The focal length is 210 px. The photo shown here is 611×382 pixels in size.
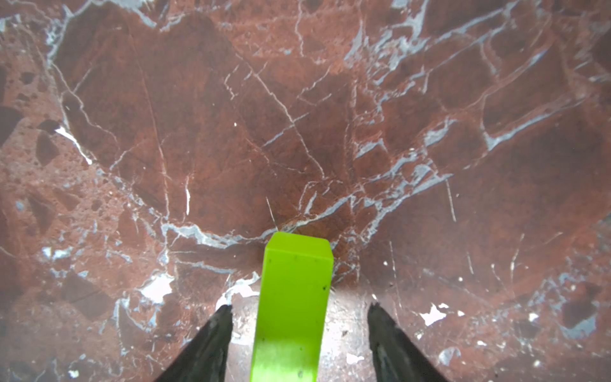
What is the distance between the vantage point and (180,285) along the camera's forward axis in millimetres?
126

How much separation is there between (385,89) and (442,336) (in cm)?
13.0

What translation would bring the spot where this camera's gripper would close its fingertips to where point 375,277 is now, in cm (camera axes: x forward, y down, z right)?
(2.5, -0.7, 4.4)

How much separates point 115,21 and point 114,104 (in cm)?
4.2

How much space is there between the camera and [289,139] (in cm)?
11.7

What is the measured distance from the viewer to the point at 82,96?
0.400 feet

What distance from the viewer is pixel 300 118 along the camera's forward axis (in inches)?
4.56

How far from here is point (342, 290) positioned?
0.396ft

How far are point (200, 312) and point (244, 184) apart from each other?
76 millimetres

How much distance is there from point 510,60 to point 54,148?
25.2 cm

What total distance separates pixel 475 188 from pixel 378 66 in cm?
7.9

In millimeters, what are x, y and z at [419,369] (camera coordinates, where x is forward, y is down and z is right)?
(61, 47, 35)

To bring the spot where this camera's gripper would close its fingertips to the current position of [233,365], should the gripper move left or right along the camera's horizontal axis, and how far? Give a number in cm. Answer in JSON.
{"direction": "left", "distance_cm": 3.7}

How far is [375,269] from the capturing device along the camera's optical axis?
0.12 meters

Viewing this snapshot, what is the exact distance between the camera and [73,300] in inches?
5.16

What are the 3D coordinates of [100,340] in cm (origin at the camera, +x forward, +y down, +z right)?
(13.2, 8.5, -12.2)

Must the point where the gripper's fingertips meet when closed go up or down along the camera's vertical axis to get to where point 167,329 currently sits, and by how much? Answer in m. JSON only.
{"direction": "down", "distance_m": 0.026}

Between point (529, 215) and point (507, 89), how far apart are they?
6.2cm

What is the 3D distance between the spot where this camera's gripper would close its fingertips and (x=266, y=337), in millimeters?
16

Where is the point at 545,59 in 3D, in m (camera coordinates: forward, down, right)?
(0.107, -0.062, 0.123)

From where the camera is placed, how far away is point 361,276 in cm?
11.9

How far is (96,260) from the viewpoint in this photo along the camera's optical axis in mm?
128
